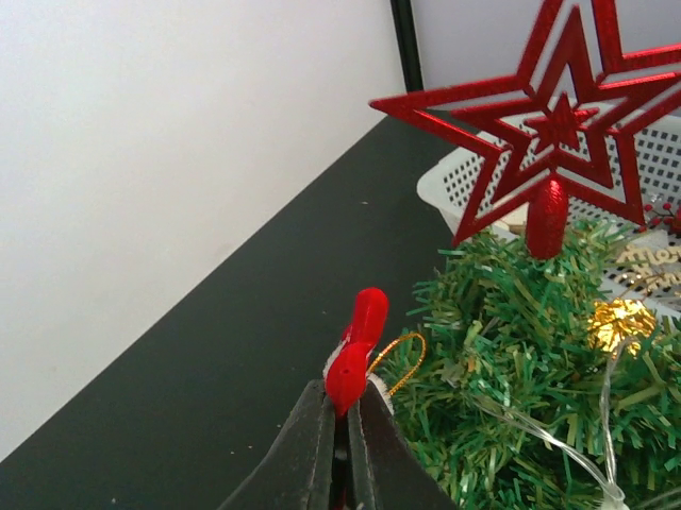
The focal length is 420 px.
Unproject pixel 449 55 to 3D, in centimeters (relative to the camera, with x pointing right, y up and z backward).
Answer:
(21.3, 40.0, -82.1)

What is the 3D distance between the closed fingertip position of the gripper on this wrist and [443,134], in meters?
0.073

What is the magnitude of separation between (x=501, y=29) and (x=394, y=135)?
258mm

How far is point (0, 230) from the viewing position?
448 mm

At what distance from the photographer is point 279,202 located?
73.7cm

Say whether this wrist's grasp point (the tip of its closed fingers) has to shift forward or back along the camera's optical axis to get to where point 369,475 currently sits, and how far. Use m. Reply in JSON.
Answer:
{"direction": "back", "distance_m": 0.037}

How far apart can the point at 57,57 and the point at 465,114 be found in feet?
1.656

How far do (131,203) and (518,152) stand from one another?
54.0 cm

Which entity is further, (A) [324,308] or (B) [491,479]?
(A) [324,308]

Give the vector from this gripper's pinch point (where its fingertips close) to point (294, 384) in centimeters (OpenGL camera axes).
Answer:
(-5.5, -11.3, -38.7)

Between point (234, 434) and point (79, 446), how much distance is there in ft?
0.682

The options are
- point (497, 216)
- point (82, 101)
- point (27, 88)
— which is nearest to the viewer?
point (497, 216)

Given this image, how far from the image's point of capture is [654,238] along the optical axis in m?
0.462

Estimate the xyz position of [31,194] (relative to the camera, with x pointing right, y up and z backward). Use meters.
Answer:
(-0.345, 0.070, -0.459)

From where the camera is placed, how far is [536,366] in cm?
15.9

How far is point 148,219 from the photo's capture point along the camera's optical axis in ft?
1.863

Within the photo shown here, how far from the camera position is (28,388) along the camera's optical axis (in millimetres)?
515

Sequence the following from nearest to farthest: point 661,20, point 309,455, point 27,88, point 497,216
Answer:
point 309,455 < point 497,216 < point 27,88 < point 661,20

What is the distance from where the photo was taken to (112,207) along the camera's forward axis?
0.527m

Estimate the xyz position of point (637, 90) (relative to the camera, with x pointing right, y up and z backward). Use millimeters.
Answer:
(71, 40, -99)

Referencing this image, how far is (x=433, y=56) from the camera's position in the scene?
0.844m

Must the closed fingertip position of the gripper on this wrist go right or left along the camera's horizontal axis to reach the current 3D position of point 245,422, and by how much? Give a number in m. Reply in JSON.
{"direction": "left", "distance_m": 0.108}

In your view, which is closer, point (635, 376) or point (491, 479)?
point (635, 376)

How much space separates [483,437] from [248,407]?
0.378m

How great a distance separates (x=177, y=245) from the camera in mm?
613

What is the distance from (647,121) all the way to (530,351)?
0.081m

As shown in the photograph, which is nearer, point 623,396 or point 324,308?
point 623,396
